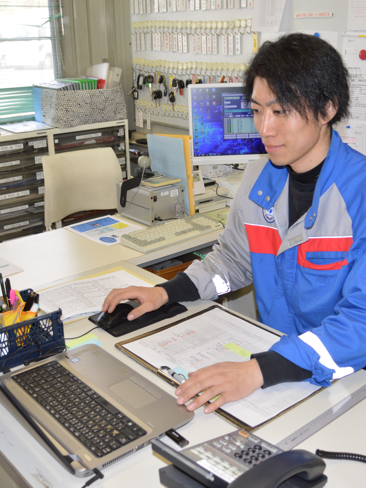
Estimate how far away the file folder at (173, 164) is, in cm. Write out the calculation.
Edge pixels: (184, 135), (189, 214)
Real size ≈ 33.9 cm
Size in pixels = √((189 − 184)² + (214 − 135)²) = 79 px
Focal length ≈ 550 px
Depth = focal length × real size / size in pixels = 550 × 33.9 / 79 = 236.0 cm
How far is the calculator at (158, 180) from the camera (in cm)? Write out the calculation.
Edge pixels: (143, 185), (178, 178)
Real size ≈ 14.4 cm
Size in pixels = √((178 − 143)² + (185 − 178)²) = 36 px
Depth = focal length × real size / size in pixels = 550 × 14.4 / 36 = 220.0 cm
